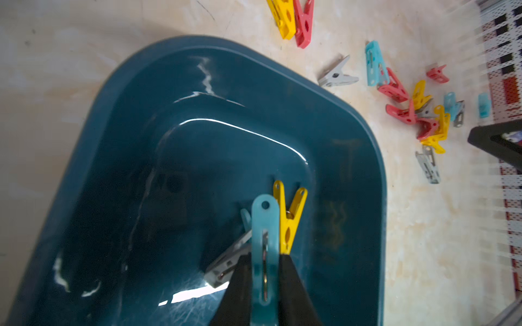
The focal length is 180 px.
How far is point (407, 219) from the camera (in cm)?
25.3
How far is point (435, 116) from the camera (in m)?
0.311
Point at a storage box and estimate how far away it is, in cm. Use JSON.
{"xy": [197, 169], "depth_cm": 13.2}
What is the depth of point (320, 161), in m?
0.167
